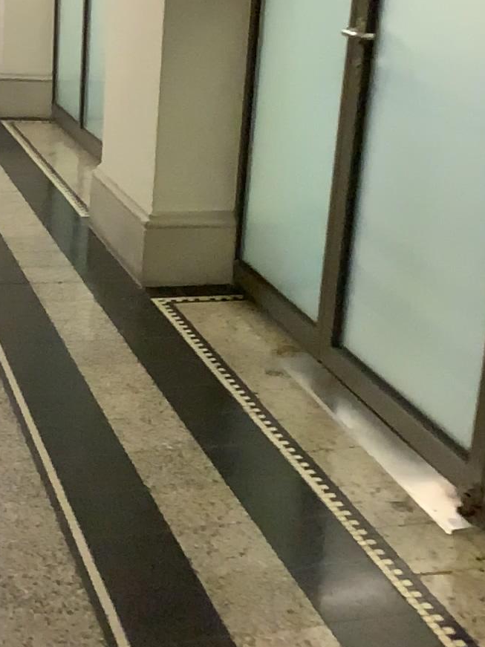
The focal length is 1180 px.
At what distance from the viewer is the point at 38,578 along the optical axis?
2427 mm

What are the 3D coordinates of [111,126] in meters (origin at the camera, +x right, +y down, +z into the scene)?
(-0.53, -0.80, 4.72)

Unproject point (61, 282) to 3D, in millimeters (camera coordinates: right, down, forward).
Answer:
(-653, -147, 4234)

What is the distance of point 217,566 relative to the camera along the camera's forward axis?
8.33 feet

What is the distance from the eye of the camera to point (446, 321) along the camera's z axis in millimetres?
3070

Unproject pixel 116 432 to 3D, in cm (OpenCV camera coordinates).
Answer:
(-33, 29, 311)

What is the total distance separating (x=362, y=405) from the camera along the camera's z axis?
133 inches

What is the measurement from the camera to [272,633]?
7.62 ft

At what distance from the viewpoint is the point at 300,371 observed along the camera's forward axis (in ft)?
11.8

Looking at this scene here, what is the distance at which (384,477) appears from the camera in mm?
2999

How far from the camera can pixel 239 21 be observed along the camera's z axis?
4.11 m

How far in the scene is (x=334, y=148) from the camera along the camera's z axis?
3.51m
